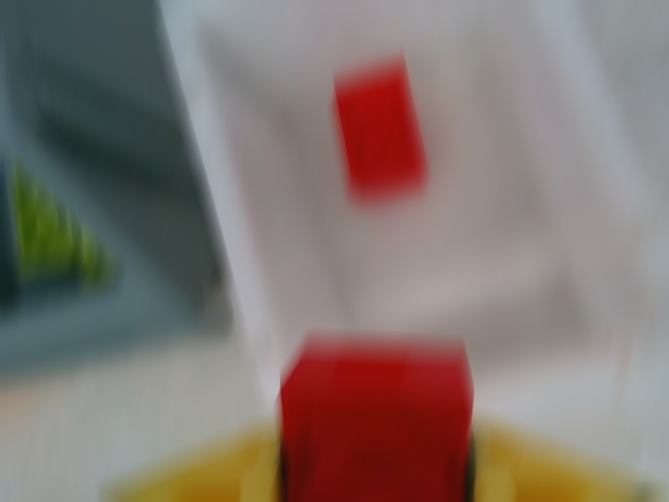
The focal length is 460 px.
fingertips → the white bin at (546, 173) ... 6.0 in
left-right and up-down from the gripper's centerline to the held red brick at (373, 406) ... Left: 0.0 in / up: 0.9 in
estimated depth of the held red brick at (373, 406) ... 2.8 in
